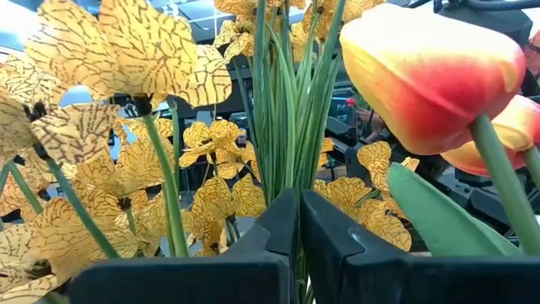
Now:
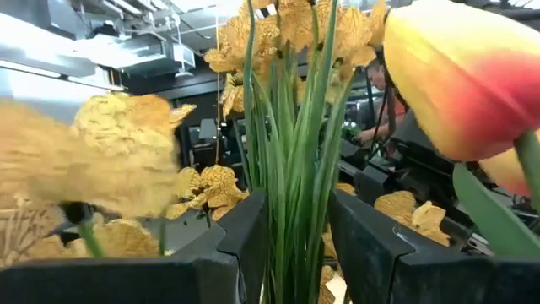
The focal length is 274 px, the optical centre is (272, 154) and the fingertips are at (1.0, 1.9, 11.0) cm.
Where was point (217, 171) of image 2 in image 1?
[223, 125]
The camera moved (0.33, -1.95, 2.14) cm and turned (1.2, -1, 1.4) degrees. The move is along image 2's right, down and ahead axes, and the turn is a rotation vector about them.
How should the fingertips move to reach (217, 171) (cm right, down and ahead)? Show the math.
Match in image 1: (223, 125)
Lens distortion: small
With the camera's turn undone = (223, 125) rotated by (-1.2, 1, -1.4) degrees = (227, 132)
Shift in y = 132 - 171 = -39 px
Pixels from centre = 132 - 154 = -22 px
Depth = (focal length * move down - pixels from centre * move ahead) / shift = (274 * (-1.95) - (-22) * 2.14) / (-39) = (-534.3 - (-47.08)) / (-39) = -487.22 / (-39) = 12.5 cm
Right of the camera = (x - centre x) * depth / focal length = (217 - 272) * 12.5 / 274 = -2.5 cm
Down from the camera = (y - centre y) * depth / focal length = (171 - 154) * 12.5 / 274 = 0.8 cm
Offset = (right, down, depth) - fingertips = (-2.5, 0.8, 12.5) - (1.0, 1.9, 11.0) = (-3.5, -1.1, 1.5) cm
Between the fingers? no
